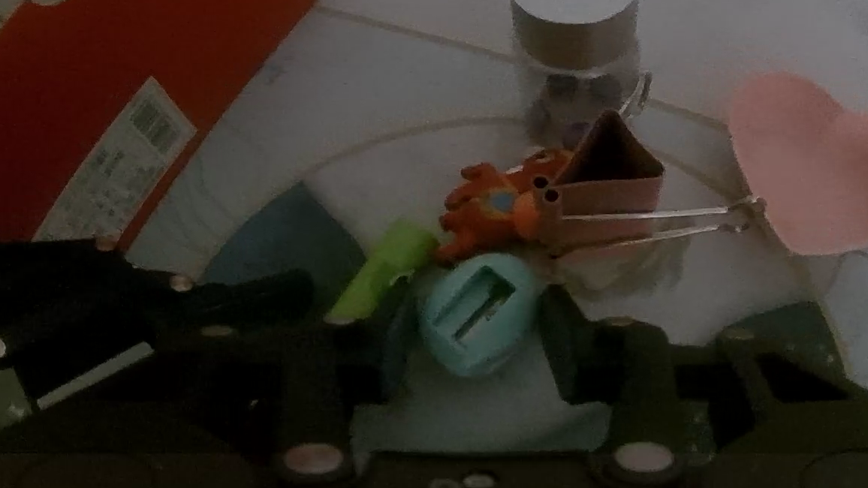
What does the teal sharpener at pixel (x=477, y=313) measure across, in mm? 34 millimeters, roughly.
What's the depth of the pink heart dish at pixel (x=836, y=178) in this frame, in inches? Maybe 6.3 inches.
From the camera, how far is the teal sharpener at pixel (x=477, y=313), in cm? It's roughly 14.5 centimeters from the lens.
